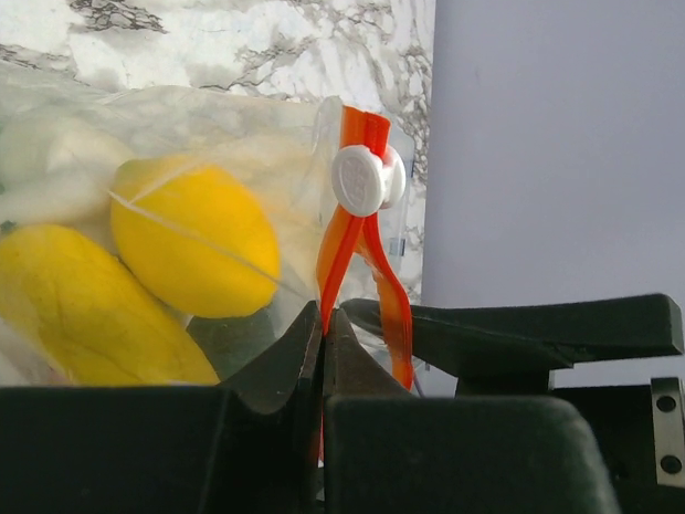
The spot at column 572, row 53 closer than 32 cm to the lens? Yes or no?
No
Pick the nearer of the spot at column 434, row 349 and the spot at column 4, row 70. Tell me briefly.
The spot at column 434, row 349 is nearer the lens.
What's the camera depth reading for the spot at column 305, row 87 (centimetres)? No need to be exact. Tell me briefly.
Somewhere near 48 cm.
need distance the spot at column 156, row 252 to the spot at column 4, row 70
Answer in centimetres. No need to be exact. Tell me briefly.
Estimated: 16 cm.
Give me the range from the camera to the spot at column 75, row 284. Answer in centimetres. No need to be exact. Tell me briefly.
Its depth is about 19 cm.
